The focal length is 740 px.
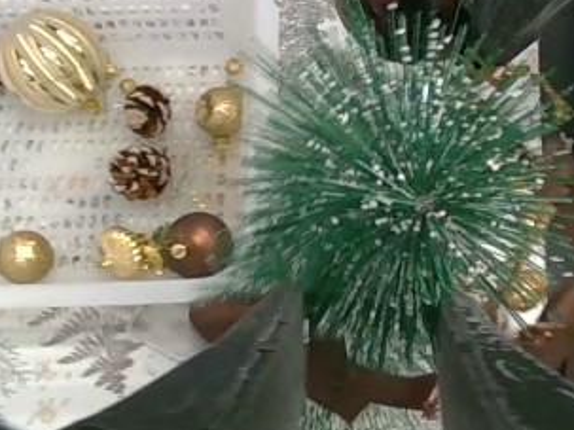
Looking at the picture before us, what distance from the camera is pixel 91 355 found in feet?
1.791

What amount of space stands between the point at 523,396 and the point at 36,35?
1.746 ft

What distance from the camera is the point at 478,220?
0.148 metres

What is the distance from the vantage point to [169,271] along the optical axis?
54.4 centimetres

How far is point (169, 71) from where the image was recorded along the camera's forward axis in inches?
24.36

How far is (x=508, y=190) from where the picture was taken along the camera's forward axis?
0.483 feet

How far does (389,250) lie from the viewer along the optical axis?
5.92 inches

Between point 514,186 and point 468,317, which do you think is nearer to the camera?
point 468,317

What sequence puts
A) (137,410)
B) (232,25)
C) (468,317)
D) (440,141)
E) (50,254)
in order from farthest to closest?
(232,25) > (50,254) > (440,141) > (468,317) > (137,410)

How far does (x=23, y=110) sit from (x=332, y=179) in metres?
0.523

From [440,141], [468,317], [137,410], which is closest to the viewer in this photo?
[137,410]

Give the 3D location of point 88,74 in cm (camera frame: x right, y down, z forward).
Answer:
(-14.6, -10.4, 56.7)

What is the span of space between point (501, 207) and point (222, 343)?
0.067 m

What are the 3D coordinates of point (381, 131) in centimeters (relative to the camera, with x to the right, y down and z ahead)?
(1.9, -1.7, 14.8)

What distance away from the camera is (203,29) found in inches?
23.37

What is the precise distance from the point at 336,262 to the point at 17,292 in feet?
1.138

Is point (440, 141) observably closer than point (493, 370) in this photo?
No

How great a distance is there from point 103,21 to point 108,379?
10.93 inches

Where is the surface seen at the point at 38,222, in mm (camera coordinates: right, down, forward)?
(-186, 6, 586)

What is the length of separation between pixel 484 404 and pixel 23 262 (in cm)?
49.3

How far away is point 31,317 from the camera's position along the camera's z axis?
0.561m

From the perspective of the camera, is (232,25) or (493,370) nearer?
(493,370)

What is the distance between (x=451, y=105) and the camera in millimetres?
147
